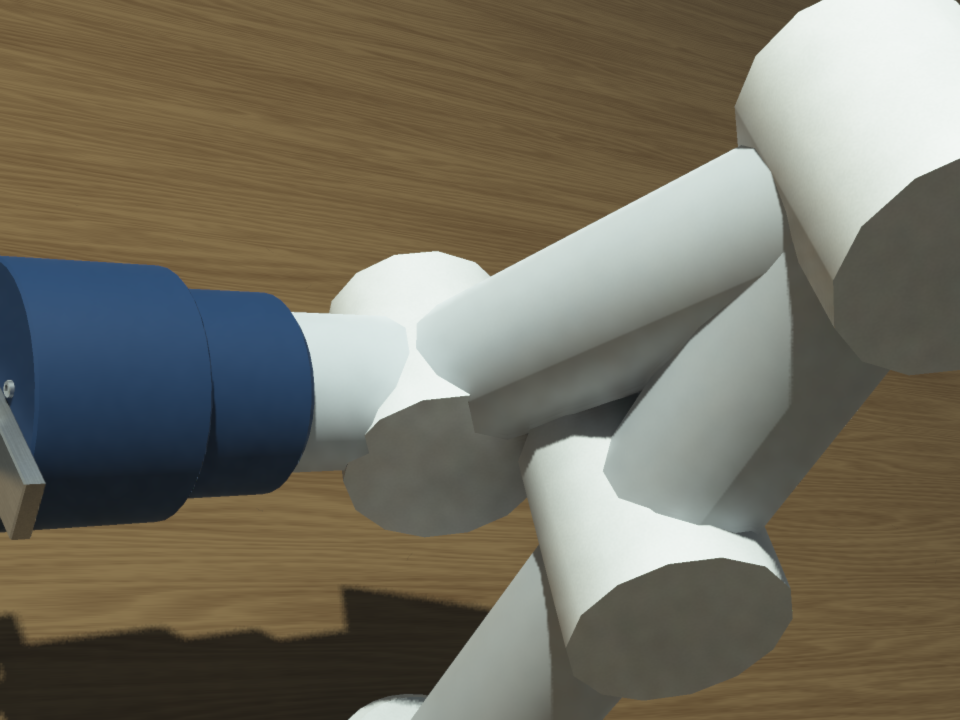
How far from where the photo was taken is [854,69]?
0.339 m

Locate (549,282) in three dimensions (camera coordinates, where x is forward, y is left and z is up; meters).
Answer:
(0.418, -0.022, 0.024)

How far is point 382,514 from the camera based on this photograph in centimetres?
48.2

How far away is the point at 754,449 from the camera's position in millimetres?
382

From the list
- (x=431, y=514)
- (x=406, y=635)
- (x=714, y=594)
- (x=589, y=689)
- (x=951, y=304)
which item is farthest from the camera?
(x=406, y=635)

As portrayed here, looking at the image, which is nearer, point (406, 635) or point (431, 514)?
point (431, 514)

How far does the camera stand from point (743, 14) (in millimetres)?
1593

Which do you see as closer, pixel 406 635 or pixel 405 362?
pixel 405 362

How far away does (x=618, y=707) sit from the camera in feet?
2.171

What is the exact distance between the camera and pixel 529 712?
46.1 cm

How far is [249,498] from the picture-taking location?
0.652 m

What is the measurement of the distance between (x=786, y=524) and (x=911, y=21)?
1.777ft

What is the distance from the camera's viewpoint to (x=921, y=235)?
0.319 metres

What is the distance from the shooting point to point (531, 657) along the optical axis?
0.451 meters

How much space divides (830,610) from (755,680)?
0.331 ft

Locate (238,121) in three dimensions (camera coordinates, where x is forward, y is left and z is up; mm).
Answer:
(902, 163, 161)

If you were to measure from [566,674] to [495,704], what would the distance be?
34 mm

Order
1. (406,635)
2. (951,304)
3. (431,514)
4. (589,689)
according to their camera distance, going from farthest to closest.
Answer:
(406,635)
(431,514)
(589,689)
(951,304)

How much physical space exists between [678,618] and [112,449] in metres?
0.177

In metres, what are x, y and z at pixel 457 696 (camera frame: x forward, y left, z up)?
(0.482, 0.008, -0.121)

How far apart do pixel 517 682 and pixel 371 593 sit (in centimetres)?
19.6

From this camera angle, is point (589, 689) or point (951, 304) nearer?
point (951, 304)

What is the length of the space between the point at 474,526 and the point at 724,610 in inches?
4.54
